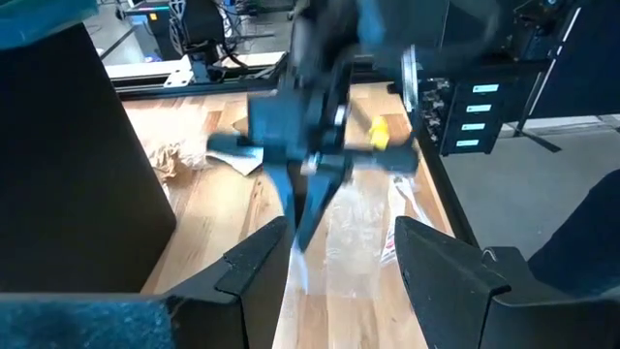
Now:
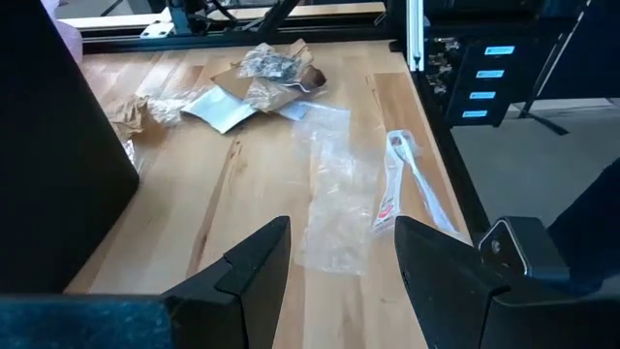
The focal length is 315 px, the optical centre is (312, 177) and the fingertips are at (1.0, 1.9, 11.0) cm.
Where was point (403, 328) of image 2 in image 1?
[411, 342]
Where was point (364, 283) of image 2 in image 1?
[377, 306]
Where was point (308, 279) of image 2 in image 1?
[330, 304]
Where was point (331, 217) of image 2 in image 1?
[345, 249]
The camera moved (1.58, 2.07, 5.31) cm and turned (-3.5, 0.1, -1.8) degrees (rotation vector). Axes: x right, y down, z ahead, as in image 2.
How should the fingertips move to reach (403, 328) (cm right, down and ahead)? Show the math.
In image 1: (411, 342)
Lens distortion: small
Without the rotation = (411, 342) rotated by (3.5, -0.1, 1.8) degrees = (403, 321)
Disparity in y = 321 - 328 = -7 px, too small to triangulate
Depth by eye ≈ 22.0 cm
Right of the camera ≈ 6.4 cm
Down from the camera ≈ 10.7 cm
From the fingertips = (right, down, depth) - fingertips = (6.4, 10.7, 22.0) - (1.0, 1.9, 11.0) = (5.4, 8.8, 11.0) cm
Would closing now pinch that exact spot? no
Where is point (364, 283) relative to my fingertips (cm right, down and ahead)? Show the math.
In image 1: (377, 306)
Lens distortion: small
Without the rotation = (377, 306) rotated by (3.5, -0.1, 1.8) degrees = (371, 286)
Disparity in x = 371 - 364 = 7 px, too small to triangulate
Depth by eye ≈ 24.5 cm
Right of the camera = (x - centre x) · depth / focal length = (364 - 312) · 24.5 / 315 = 4.0 cm
Down from the camera = (y - centre y) · depth / focal length = (283 - 177) · 24.5 / 315 = 8.2 cm
From the fingertips = (right, down, depth) - fingertips = (4.0, 8.2, 24.5) - (1.0, 1.9, 11.0) = (3.0, 6.3, 13.5) cm
Would closing now pinch that exact spot? no
